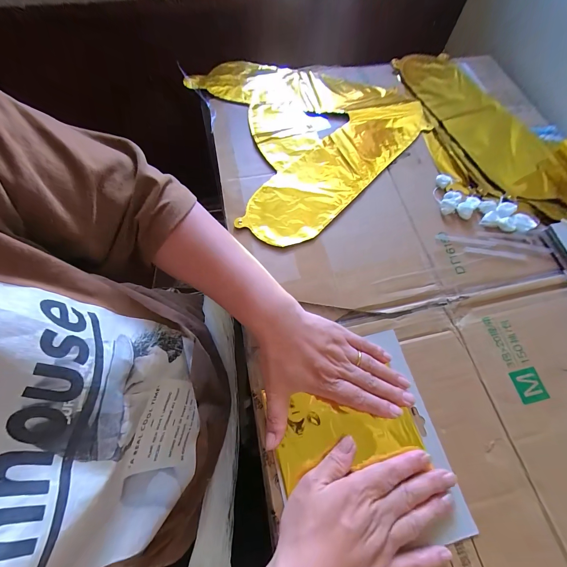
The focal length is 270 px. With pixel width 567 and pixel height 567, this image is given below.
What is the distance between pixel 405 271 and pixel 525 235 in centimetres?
18.7

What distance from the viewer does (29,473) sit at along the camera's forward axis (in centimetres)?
16.1

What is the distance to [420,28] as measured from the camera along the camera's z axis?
0.724 m

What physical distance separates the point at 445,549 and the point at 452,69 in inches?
30.30

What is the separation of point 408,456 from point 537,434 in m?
0.143

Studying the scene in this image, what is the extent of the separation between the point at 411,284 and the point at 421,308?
0.103 feet

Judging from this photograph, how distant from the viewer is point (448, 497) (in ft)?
0.827

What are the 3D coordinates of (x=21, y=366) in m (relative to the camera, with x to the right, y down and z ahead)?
(-0.146, 0.046, 0.153)

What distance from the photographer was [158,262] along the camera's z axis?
0.881 ft

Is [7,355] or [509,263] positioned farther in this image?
[509,263]

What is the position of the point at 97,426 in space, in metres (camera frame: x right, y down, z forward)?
(-0.129, 0.099, 0.190)

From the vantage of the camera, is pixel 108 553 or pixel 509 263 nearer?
pixel 108 553

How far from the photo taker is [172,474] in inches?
11.76

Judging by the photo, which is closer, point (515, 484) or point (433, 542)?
point (433, 542)

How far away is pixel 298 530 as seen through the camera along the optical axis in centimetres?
21.9

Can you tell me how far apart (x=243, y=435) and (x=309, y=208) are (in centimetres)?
43.5

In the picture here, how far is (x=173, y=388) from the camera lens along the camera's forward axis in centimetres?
29.7

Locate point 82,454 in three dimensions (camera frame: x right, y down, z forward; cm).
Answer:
(-13.5, 11.5, 18.6)

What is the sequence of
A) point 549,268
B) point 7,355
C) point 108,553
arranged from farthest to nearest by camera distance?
1. point 549,268
2. point 108,553
3. point 7,355

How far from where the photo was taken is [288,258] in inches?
13.85

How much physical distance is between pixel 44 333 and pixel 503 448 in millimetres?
406

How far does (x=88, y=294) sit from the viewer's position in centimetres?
21.8

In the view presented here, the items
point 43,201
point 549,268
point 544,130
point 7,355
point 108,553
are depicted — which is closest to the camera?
point 7,355
